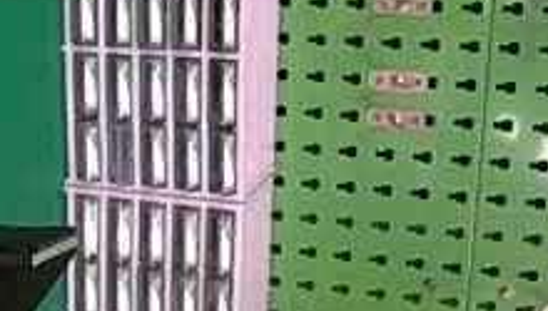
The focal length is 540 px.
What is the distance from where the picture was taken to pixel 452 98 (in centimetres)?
68.5

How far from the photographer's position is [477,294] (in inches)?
28.75

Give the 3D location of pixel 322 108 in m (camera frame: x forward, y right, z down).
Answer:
(0.728, 0.067, -0.065)

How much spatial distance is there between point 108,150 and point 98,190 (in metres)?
0.051

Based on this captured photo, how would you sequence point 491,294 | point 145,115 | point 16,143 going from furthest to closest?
point 491,294 → point 145,115 → point 16,143

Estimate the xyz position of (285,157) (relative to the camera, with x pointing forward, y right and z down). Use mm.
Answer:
(756, 17, 2)

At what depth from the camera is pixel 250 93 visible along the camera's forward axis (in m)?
0.623

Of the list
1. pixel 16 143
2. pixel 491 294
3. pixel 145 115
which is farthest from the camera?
pixel 491 294

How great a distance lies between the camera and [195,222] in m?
0.636

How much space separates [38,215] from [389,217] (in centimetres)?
43.6

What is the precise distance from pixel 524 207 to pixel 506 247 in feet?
0.193

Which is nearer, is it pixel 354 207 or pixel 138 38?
pixel 138 38

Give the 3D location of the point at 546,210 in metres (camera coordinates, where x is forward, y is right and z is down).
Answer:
(0.684, 0.354, 0.071)

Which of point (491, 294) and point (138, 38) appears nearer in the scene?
point (138, 38)

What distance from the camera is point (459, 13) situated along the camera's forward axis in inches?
26.07

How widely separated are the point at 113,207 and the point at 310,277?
0.293 m

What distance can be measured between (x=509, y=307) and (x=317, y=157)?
12.87 inches

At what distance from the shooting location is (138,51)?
0.610m

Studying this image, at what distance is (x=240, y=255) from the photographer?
2.097ft

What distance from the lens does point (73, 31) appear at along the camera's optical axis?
625 mm

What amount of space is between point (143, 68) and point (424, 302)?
19.16 inches

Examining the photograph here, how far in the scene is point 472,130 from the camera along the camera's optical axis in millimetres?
686

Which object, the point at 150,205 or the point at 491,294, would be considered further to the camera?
the point at 491,294
